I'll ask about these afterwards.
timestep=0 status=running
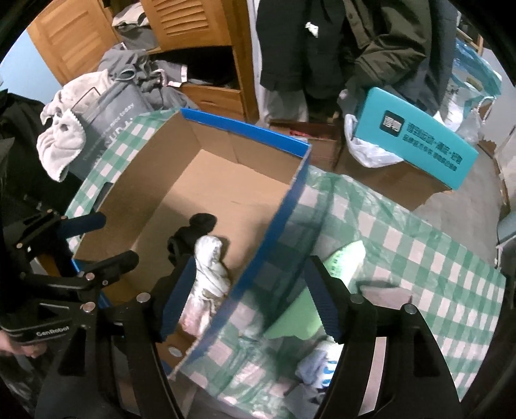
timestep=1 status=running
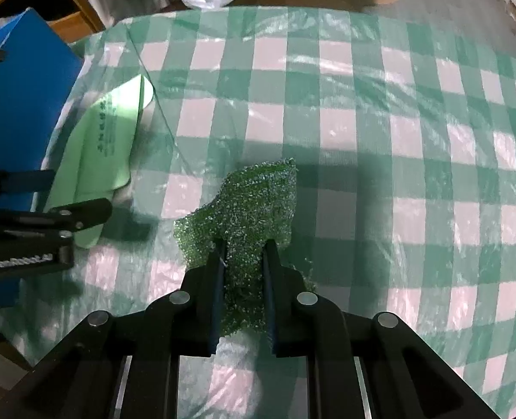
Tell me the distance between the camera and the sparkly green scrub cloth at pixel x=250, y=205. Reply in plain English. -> Relative to the camera, the sparkly green scrub cloth at pixel x=250, y=205 sits at a depth of 5.2 inches.
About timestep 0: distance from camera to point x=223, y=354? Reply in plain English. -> The distance between the lens and point x=223, y=354 is 8.8 inches.
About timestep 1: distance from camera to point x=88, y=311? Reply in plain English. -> Measured from the camera, point x=88, y=311 is 7.1 inches away.
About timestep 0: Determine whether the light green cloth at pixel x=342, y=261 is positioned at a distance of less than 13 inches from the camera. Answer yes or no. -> yes
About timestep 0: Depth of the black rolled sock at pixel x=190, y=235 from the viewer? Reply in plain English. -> The black rolled sock at pixel x=190, y=235 is at a depth of 10.8 inches.
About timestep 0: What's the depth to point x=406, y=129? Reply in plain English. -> The distance between the lens and point x=406, y=129 is 12.5 inches.
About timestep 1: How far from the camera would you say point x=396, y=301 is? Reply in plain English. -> Seen from the camera, point x=396, y=301 lies at a depth of 6.7 inches.
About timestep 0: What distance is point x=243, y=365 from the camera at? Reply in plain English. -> Point x=243, y=365 sits 8.2 inches from the camera.
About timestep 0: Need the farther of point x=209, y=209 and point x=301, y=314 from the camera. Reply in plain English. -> Between point x=209, y=209 and point x=301, y=314, the one lying at greater depth is point x=209, y=209.
